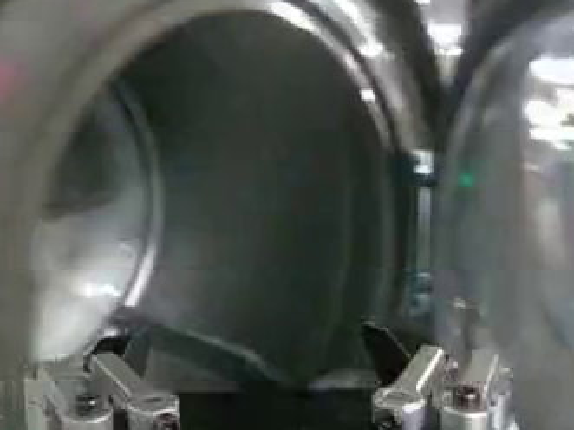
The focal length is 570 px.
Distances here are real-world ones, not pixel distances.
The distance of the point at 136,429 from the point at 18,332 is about 20.2cm.
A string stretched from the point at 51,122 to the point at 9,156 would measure 3.0cm.
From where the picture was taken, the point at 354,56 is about 49.2cm away.
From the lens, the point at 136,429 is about 13.9cm away.
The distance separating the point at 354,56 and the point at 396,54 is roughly 5.6cm.
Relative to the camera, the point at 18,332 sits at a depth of 30.6cm.
